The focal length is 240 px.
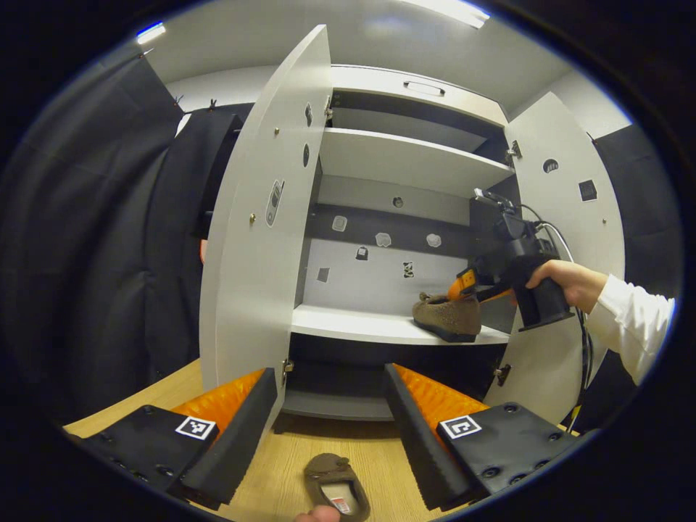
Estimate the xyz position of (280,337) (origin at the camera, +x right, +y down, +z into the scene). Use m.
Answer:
(-0.093, 0.122, 0.298)

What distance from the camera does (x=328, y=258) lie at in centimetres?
71.5

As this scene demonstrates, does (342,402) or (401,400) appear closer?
(401,400)

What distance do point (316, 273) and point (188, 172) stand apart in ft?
2.778

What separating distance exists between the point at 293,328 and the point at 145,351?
34.79 inches

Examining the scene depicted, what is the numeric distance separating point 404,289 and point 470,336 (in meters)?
0.396

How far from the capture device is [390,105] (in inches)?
20.71

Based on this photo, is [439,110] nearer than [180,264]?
Yes

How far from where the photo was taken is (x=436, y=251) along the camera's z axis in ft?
2.395

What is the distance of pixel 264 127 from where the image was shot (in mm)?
156

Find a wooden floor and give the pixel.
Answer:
[367,449]

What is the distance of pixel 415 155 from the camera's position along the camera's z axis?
542 mm

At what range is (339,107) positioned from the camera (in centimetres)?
56.7

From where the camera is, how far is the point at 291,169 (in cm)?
26.0

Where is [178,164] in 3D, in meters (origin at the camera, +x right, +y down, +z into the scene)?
(-0.800, -0.535, 0.803)

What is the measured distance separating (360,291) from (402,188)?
0.412 meters

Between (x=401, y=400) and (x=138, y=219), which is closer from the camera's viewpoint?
(x=401, y=400)

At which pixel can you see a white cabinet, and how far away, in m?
(403, 156), 0.559 m

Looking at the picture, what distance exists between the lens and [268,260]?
224 mm
